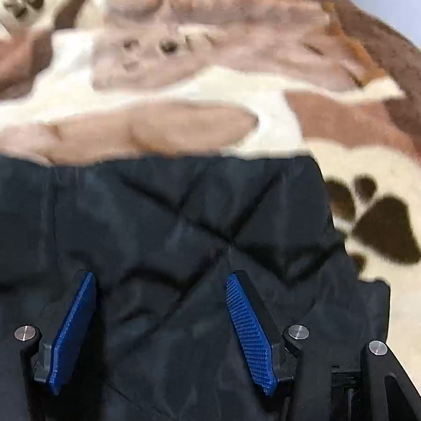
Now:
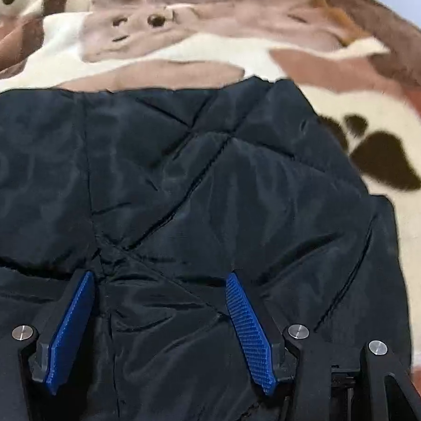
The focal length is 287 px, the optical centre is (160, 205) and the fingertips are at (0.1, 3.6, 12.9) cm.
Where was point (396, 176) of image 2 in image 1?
[397, 248]
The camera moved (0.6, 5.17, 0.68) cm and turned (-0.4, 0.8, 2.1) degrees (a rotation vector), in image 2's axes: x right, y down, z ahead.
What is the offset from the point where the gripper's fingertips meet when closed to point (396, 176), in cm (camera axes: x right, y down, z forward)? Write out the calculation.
Same point in image 1: (397, 248)
Lens distortion: too large to triangulate
Depth by eye ≈ 17.6 cm
Right of the camera ≈ 19.6 cm
Down from the camera ≈ -2.4 cm
From the fingertips = (right, down, depth) - fingertips = (19.6, -2.4, 17.6) - (0.1, 3.6, 12.9) = (19.5, -6.0, 4.7) cm
Is that point where the fingertips would close? no
